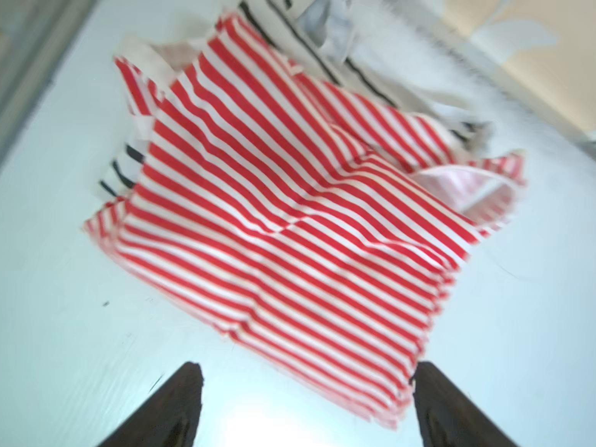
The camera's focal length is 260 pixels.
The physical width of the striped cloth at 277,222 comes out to nine inches.
